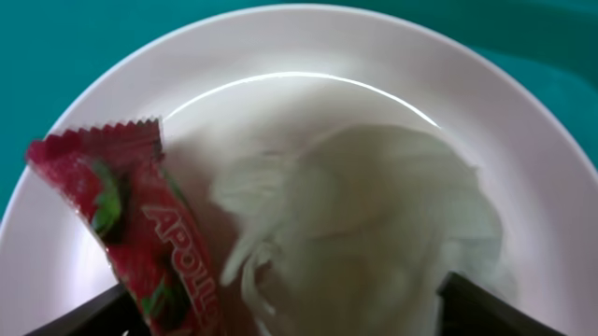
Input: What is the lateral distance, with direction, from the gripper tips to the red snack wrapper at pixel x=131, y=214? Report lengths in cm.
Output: 3.8 to the left
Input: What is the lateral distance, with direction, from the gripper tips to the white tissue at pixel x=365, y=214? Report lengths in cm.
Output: 2.2 to the right
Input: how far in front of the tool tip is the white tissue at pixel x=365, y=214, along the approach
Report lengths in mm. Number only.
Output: 9
